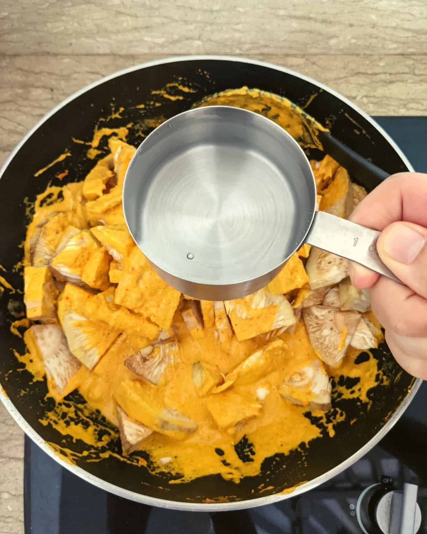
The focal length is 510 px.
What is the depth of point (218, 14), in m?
0.351
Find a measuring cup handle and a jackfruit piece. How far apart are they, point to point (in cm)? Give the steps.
Measuring cup handle: at (348, 241), depth ≈ 20.5 cm
Jackfruit piece: at (152, 409), depth ≈ 27.2 cm
Gap across the image ≈ 12.3 cm
Depth gap = 27.2 - 20.5 = 6.7 cm
Distance = √(gap across the image² + depth gap²) = √(12.3² + 6.7²) = 14.0 cm
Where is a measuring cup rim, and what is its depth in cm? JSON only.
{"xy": [206, 111], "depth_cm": 24.8}
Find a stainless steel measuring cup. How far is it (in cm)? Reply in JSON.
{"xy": [229, 204], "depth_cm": 25.4}
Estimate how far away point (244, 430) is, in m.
0.283
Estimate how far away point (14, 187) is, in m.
0.284
